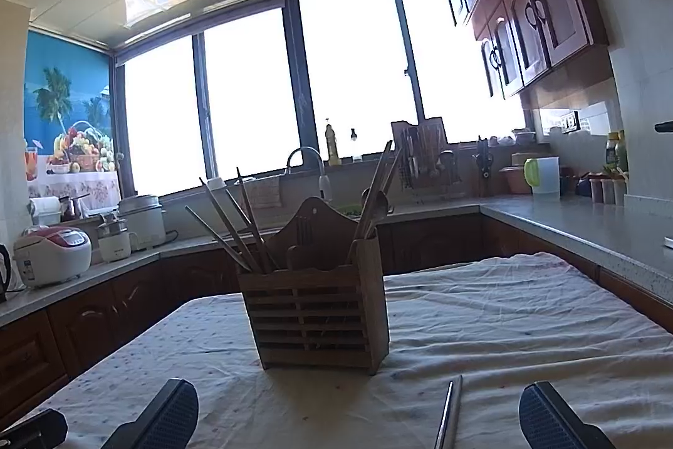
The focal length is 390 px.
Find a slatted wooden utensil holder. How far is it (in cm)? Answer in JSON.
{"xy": [308, 316], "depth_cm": 40.2}
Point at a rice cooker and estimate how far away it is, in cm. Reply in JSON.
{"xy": [54, 254], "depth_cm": 109.3}
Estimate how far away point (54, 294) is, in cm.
98.8
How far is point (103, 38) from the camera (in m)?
1.904
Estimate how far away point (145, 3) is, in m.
1.692
